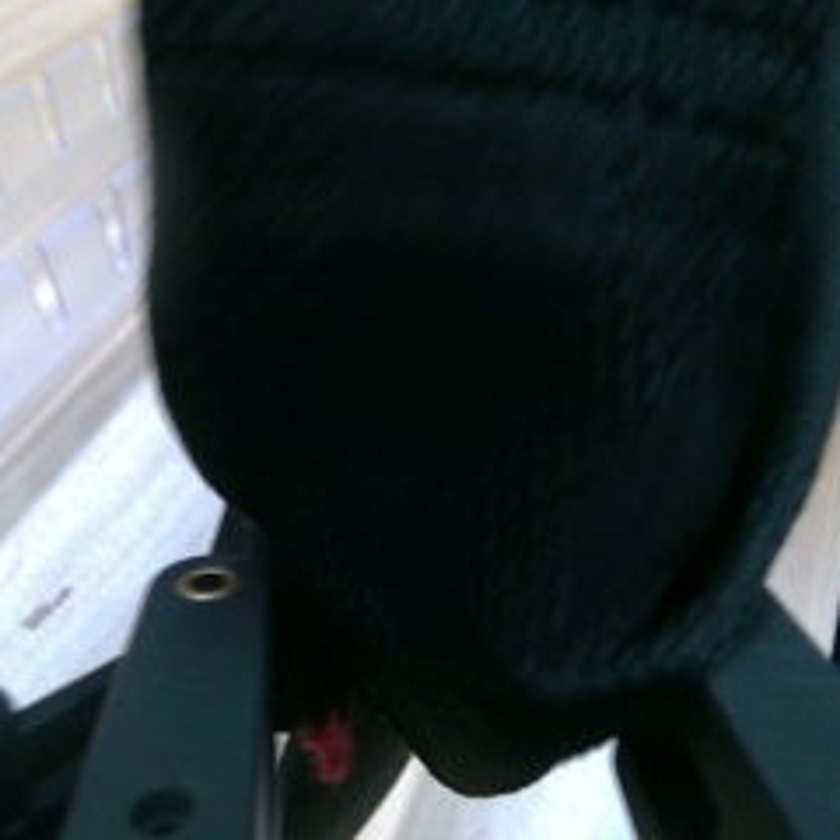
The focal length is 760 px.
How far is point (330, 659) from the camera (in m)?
0.082
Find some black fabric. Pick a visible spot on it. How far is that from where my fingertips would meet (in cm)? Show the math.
Where the fingertips would meet: pixel (404, 470), depth ≈ 11.4 cm
Black fabric: pixel (509, 351), depth ≈ 5.7 cm
Forward = object depth − fingertip depth = 5.7 − 11.4 = -5.7 cm
Right of the fingertips ≈ 0.3 cm
Down from the fingertips ≈ -1.3 cm
Total distance = √(forward² + right² + down²) = √((-5.7)² + 0.3² + (-1.3)²) = 5.9 cm
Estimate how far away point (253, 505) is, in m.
0.071
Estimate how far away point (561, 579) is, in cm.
6.5
